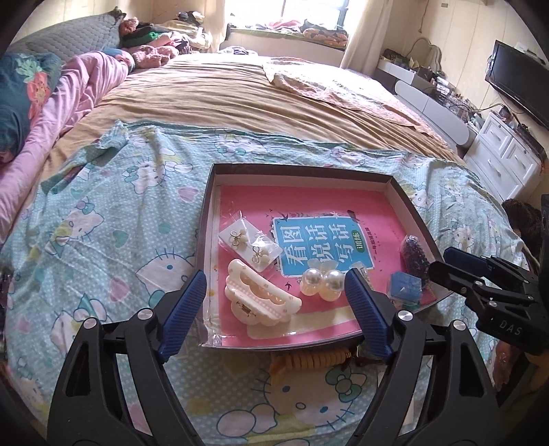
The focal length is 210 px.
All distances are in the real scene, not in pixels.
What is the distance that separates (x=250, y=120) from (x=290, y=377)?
492 millimetres

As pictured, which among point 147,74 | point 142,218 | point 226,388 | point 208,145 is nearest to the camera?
point 226,388

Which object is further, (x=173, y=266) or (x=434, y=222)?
(x=434, y=222)

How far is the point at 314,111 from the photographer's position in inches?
21.31

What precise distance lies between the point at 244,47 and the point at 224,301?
9.148ft

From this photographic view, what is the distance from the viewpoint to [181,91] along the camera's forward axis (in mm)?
563

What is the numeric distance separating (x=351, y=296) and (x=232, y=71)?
1.01 metres

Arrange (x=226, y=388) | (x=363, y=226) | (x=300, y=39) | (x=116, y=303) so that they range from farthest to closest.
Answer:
1. (x=300, y=39)
2. (x=363, y=226)
3. (x=116, y=303)
4. (x=226, y=388)

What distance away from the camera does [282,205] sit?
11.36 inches

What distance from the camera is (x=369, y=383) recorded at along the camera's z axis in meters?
0.15

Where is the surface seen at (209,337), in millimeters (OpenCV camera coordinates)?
(-53, 97, 149)

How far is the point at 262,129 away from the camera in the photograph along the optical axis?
16.90 inches

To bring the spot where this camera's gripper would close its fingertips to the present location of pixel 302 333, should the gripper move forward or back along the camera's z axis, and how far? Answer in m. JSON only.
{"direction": "forward", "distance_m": 0.050}

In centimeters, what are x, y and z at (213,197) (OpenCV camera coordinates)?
(-7.8, -2.9, 26.6)

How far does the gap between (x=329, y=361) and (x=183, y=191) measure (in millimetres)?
271

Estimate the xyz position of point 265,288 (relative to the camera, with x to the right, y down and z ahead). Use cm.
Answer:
(-0.8, 6.2, 18.2)

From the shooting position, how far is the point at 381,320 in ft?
0.22

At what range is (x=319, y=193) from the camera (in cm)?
31.6

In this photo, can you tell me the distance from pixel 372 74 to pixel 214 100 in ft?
8.49

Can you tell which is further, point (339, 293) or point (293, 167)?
point (293, 167)

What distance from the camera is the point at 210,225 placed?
0.24 metres

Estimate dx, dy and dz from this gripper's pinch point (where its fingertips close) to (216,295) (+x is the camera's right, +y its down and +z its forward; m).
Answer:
(-0.057, 0.041, 0.064)

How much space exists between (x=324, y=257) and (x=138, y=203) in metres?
0.26

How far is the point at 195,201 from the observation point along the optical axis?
26.7cm

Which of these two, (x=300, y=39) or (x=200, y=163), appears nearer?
(x=200, y=163)

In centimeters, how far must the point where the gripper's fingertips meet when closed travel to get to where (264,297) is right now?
5.9

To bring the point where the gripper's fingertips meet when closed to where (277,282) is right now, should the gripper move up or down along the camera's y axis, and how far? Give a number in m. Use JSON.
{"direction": "down", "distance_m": 0.031}
